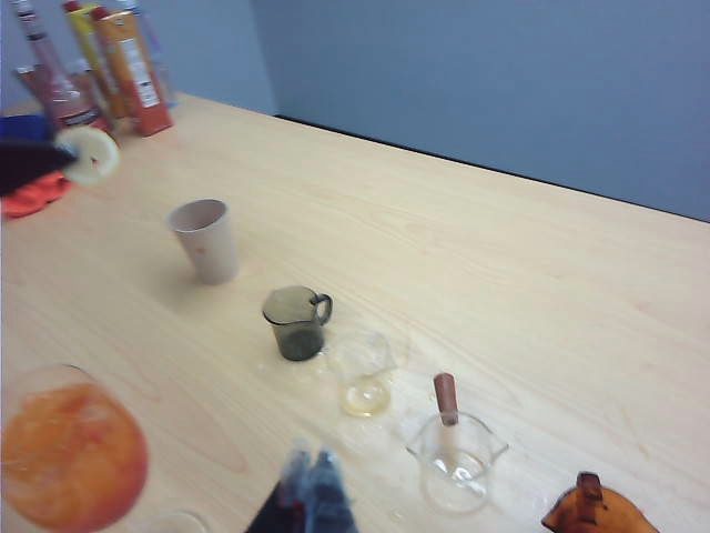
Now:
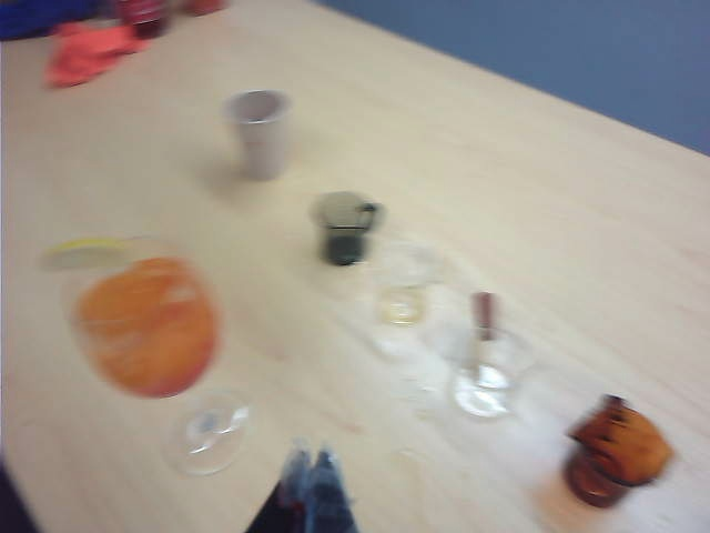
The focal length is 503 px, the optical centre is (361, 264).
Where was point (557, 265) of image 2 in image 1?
[516, 335]
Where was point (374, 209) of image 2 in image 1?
[326, 300]
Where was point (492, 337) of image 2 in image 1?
[456, 421]
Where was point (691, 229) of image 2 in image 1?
[642, 282]
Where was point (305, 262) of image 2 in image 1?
[263, 361]
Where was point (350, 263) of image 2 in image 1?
[307, 358]
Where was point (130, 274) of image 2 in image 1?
[50, 408]
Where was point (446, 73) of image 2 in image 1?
[390, 161]
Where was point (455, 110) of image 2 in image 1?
[401, 194]
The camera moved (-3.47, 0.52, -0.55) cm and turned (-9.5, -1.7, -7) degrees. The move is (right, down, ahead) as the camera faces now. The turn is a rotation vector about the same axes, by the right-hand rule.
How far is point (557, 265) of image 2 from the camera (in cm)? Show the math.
Same point in image 1: (516, 335)
Lens distortion: small
Corrected for the turn = (516, 335) rotated by (9.5, 1.7, 7) degrees = (526, 271)
Parallax in x = 526 - 557 = -31 px
Pixels from centre = 526 - 361 = 165 px
Depth = (focal length · move right - pixels from centre · move ahead) / parallax = (503 · (-3.47) - 165 · (-0.55)) / (-31) = (-1745.41 - (-90.75)) / (-31) = -1654.66 / (-31) = 53.4 cm
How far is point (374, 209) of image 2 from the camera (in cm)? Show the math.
Same point in image 1: (326, 300)
Lens distortion: small
Corrected for the turn = (326, 300) rotated by (9.5, 1.7, 7) degrees = (342, 213)
Parallax in x = 342 - 374 = -32 px
Pixels from centre = 342 - 361 = -19 px
Depth = (focal length · move right - pixels from centre · move ahead) / parallax = (503 · (-3.47) - (-19) · (-0.55)) / (-32) = (-1745.41 - 10.45) / (-32) = -1755.86 / (-32) = 54.9 cm
